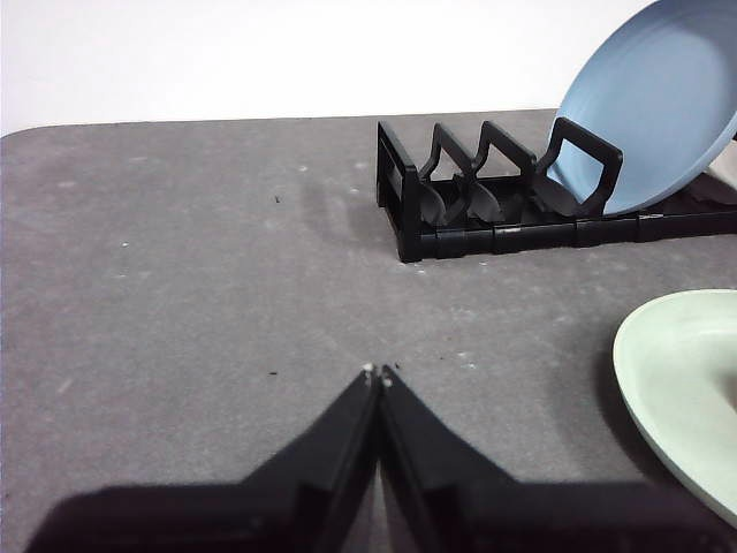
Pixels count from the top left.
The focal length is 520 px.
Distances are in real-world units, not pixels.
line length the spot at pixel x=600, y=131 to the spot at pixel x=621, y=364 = 298 mm
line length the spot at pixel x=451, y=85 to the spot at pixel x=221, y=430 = 635 mm
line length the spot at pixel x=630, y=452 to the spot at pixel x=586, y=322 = 107 mm
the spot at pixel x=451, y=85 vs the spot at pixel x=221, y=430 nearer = The spot at pixel x=221, y=430
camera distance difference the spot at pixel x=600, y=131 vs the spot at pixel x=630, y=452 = 238 mm
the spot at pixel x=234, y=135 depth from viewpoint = 663 mm
